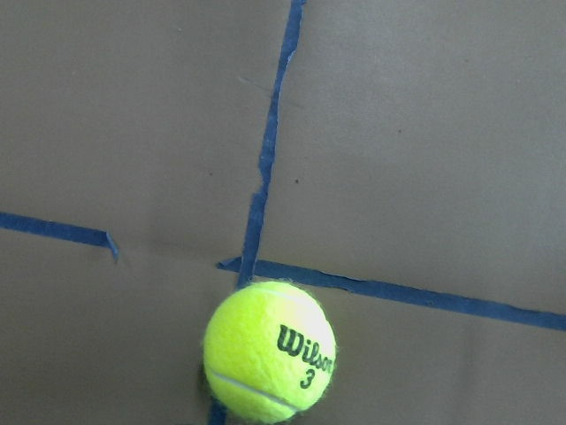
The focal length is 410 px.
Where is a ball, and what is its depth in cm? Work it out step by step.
Location: (270, 344)
Opposite edges: (208, 382), (327, 322)
Size in pixels = sqrt((327 - 208)**2 + (382 - 322)**2) = 133 px
Physical size ~ 6.5 cm
Distance = focal length * physical size / size in pixels = 410 * 6.5 / 133 = 20.0 cm
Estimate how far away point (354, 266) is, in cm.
25.5
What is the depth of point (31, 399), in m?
0.248
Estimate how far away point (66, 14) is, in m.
0.278
